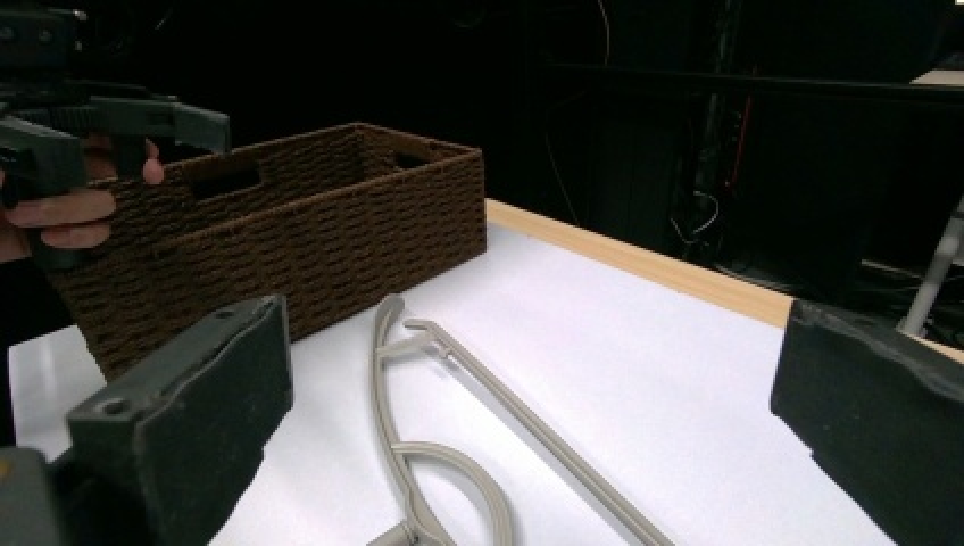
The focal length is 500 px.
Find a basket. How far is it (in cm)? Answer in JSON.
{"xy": [319, 240], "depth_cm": 43.0}
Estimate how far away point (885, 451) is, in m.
0.068
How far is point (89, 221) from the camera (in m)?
0.328
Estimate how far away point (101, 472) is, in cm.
5.4
